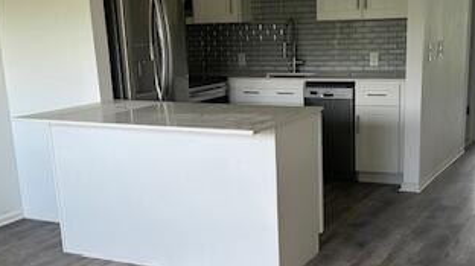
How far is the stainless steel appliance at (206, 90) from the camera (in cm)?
593.8
